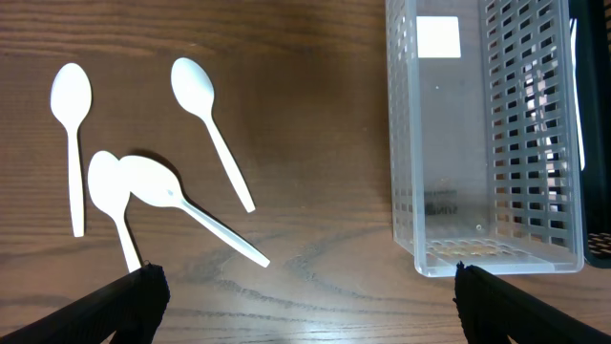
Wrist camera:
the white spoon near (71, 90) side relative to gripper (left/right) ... left
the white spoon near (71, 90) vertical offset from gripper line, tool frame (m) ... up 0.012
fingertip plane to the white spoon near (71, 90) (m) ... 0.232
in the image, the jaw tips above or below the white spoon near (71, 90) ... below
